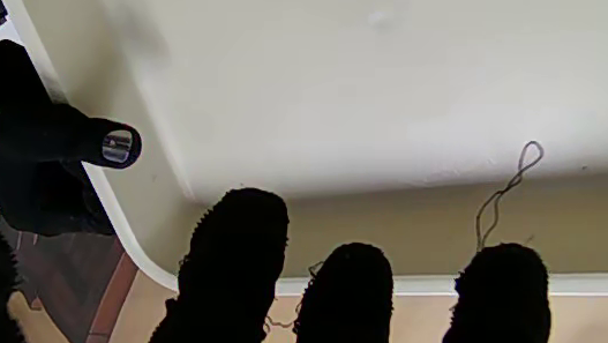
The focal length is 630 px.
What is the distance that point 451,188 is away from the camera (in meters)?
0.31

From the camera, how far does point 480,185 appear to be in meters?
0.31

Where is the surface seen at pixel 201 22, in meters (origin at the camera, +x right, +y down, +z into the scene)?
(-0.049, -0.069, 0.297)

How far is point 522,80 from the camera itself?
11.02 inches

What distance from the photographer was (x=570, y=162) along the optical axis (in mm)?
292

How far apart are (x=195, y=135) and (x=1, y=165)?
100 mm

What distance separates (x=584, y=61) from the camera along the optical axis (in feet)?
0.89

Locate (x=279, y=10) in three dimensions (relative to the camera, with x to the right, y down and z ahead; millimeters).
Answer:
(-12, -70, 288)

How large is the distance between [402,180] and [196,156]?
0.349 ft

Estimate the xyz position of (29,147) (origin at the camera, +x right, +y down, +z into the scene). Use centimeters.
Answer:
(-12.9, -1.2, 28.2)

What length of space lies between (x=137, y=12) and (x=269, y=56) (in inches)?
2.61

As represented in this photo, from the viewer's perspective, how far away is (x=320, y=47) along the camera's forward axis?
29.3 cm

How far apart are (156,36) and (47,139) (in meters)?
0.07

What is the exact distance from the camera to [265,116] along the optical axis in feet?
1.04

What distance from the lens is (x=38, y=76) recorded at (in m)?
0.29

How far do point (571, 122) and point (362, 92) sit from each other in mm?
86

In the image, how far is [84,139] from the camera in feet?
0.91
